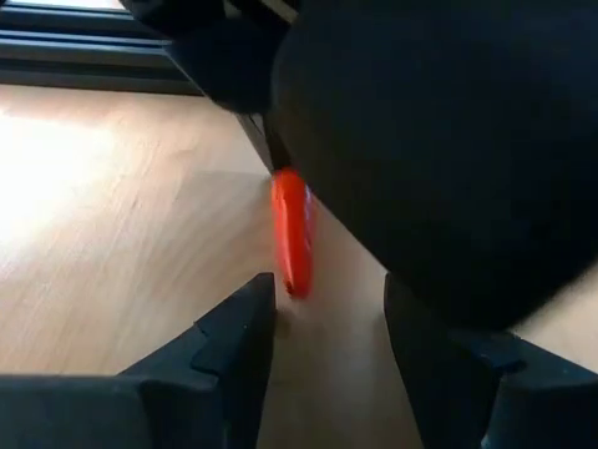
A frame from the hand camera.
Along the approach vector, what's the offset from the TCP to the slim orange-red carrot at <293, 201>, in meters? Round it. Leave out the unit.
0.03
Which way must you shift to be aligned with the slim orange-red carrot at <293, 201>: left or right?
left
